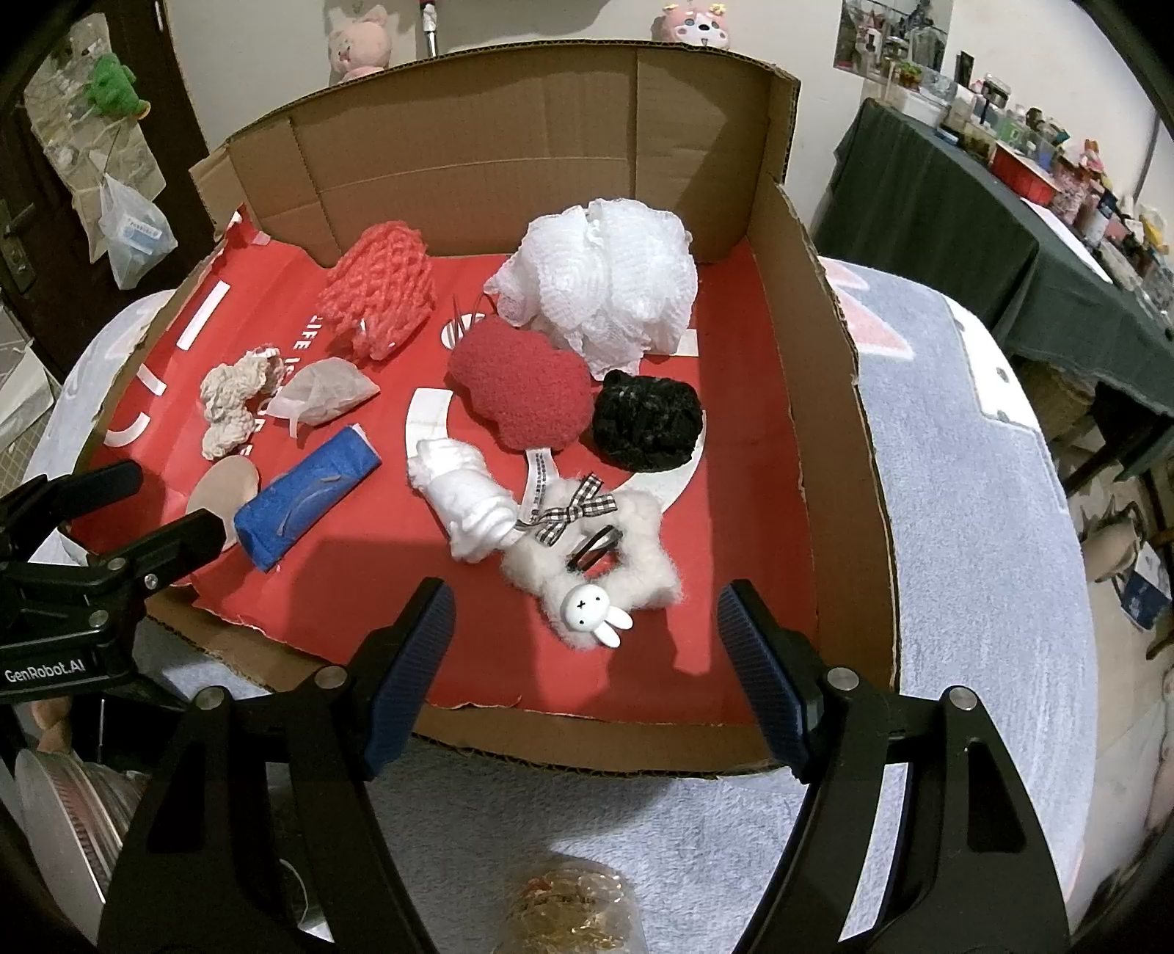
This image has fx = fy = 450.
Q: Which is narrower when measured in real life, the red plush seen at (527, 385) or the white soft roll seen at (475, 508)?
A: The white soft roll.
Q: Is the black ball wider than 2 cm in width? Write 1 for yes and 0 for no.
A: 1
